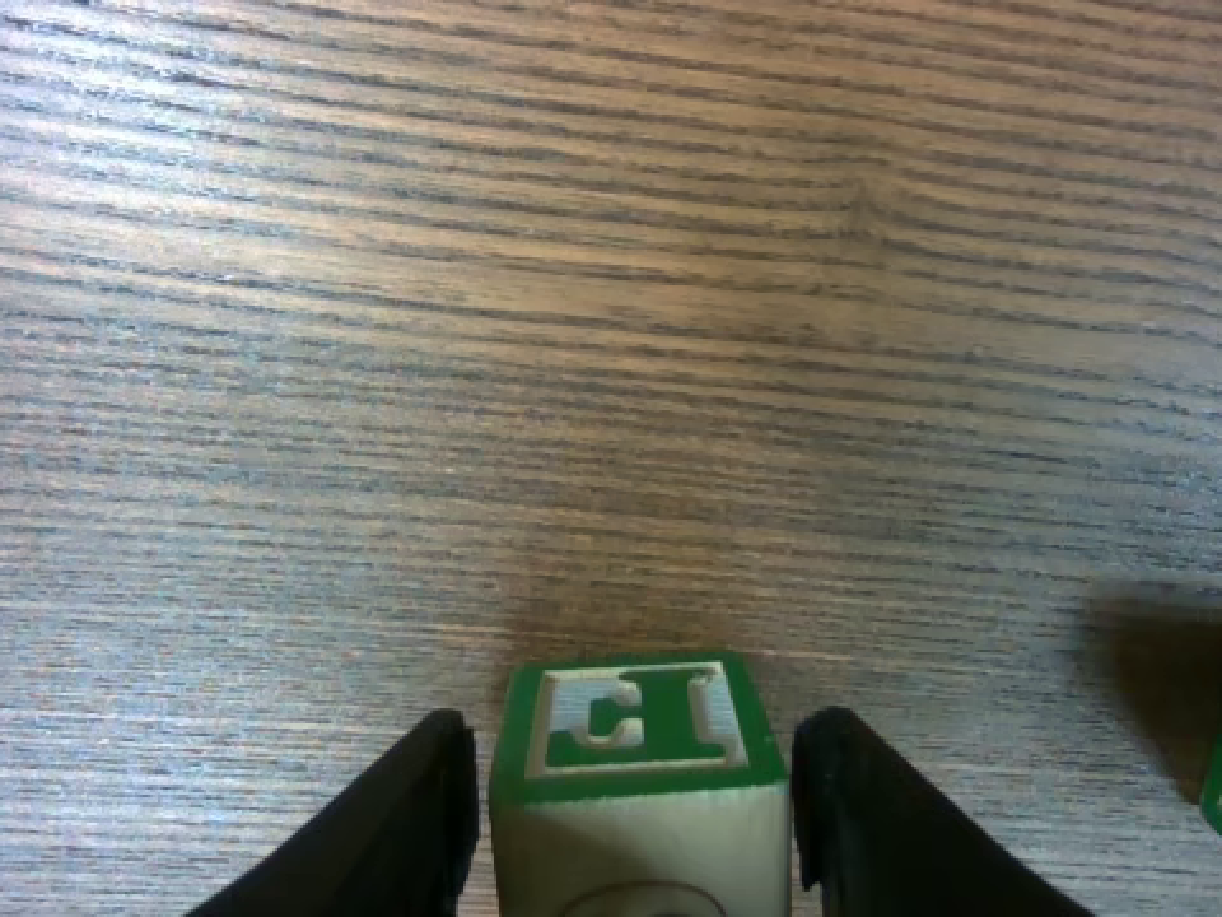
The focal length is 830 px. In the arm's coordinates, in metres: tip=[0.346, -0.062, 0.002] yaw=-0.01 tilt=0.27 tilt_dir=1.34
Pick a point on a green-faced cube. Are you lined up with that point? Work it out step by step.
Green-faced cube: at (637, 788)
Going straight down, the gripper lands at: (641, 753)
Offset right in the picture: about -0.001 m
Offset up in the picture: about 0.006 m, after correcting for the viewing angle (in raw pixels, the point is below the landing spot)
Picture right, in the arm's axes = (cos(yaw), sin(yaw)) = (cos(-0.01), sin(-0.01)) = (1.000, -0.010)
Picture up, in the arm's axes = (-sin(yaw), cos(yaw)) = (0.010, 1.000)
Move = offset right * picture right + offset up * picture up = -0.001 * (1.000, -0.010) + 0.006 * (0.010, 1.000) = (-0.001, 0.006) m
New position = tip + move = (0.346, -0.062) + (-0.001, 0.006) = (0.345, -0.056) m
Length of the move = sqrt((-0.001)^2 + 0.006^2) = 0.006 m
Lined up (within 0.02 m)? 0.006 < 0.02, so yes
